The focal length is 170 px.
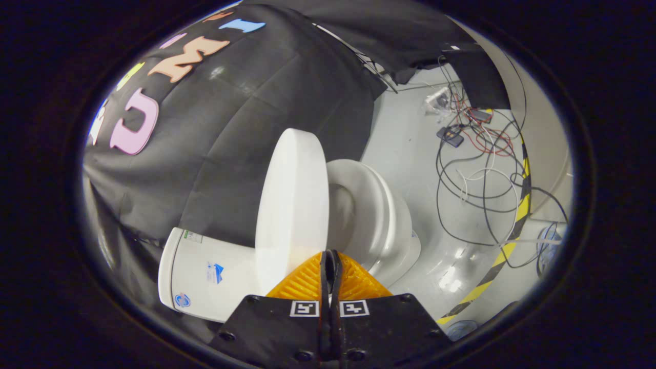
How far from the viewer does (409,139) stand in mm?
719

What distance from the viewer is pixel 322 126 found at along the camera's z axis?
71.5 centimetres

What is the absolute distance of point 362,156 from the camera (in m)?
0.919

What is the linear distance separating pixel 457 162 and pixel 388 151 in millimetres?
367

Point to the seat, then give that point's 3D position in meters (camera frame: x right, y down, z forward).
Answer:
(366, 205), at (0.050, 0.024, 0.241)

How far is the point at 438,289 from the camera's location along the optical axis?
1.161 feet

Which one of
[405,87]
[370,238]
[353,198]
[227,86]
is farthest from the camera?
[405,87]

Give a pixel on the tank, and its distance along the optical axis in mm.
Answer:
(205, 271), 283 mm

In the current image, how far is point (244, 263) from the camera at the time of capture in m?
0.405

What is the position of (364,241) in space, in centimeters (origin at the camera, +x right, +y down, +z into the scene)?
(4.5, 8.1, 22.4)

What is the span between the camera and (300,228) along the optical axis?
0.442 ft

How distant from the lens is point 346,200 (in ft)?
0.933

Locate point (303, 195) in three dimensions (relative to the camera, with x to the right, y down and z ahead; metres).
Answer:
(-0.025, 0.004, 0.142)

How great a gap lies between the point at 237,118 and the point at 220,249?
52.8 centimetres

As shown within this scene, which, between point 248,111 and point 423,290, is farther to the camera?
point 248,111

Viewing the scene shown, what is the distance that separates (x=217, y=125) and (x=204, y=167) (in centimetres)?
18.8

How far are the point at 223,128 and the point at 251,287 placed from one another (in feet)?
2.012

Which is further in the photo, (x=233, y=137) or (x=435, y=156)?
(x=435, y=156)

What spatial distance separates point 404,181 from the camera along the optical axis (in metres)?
0.655
